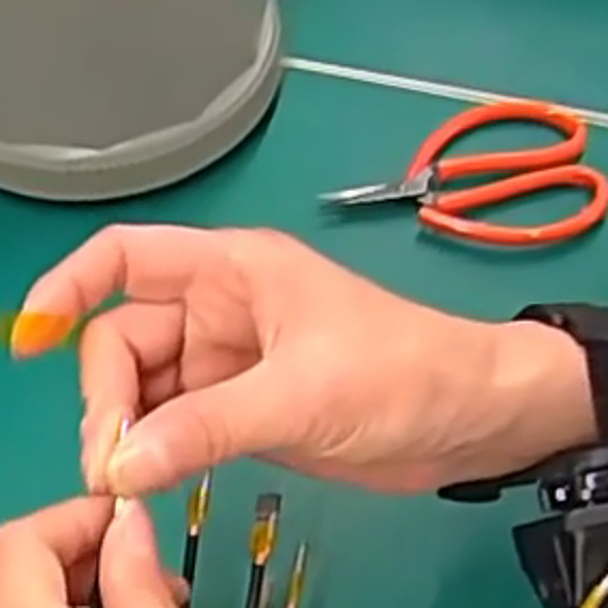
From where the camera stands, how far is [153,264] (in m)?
0.338

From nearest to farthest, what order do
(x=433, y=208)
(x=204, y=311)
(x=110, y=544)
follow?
(x=110, y=544) < (x=204, y=311) < (x=433, y=208)

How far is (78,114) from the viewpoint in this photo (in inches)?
19.78

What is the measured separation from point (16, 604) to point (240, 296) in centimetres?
10.4

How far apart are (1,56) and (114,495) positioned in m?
0.234

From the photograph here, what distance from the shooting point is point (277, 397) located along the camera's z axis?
320 millimetres

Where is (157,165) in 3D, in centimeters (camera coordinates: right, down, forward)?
(-6.2, -5.8, 52.7)

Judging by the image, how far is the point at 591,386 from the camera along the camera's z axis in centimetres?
36.4

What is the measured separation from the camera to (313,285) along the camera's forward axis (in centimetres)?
33.9

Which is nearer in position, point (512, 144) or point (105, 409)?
point (105, 409)

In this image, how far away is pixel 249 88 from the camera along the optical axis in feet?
1.767

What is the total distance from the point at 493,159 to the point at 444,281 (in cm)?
5.6

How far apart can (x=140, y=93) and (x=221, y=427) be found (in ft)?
0.746

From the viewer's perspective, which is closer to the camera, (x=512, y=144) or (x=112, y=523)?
(x=112, y=523)

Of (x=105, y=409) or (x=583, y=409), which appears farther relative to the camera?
(x=583, y=409)

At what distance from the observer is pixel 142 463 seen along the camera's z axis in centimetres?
31.3

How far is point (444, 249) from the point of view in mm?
527

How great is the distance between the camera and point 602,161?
1.815 feet

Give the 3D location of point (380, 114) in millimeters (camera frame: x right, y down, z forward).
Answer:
(34, -86, 587)

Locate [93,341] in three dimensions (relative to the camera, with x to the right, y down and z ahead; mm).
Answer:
(-57, 10, 336)

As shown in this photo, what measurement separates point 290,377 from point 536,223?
0.233 metres

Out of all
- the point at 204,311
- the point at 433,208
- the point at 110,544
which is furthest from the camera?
the point at 433,208

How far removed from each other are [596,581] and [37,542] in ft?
0.493
